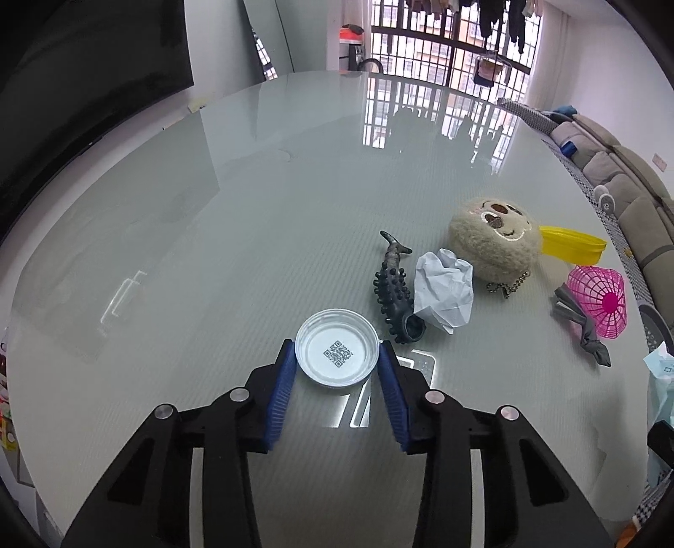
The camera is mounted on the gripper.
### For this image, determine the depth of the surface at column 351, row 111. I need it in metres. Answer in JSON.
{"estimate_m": 0.363}

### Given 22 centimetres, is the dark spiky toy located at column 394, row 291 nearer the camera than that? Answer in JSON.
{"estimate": true}

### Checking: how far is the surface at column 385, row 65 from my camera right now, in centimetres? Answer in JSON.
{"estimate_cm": 264.1}

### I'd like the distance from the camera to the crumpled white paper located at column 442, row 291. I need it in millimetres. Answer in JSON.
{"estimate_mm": 124}

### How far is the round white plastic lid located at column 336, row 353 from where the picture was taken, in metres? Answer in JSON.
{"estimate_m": 0.123}

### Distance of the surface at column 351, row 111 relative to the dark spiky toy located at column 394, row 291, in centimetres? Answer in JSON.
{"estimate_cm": 36.9}

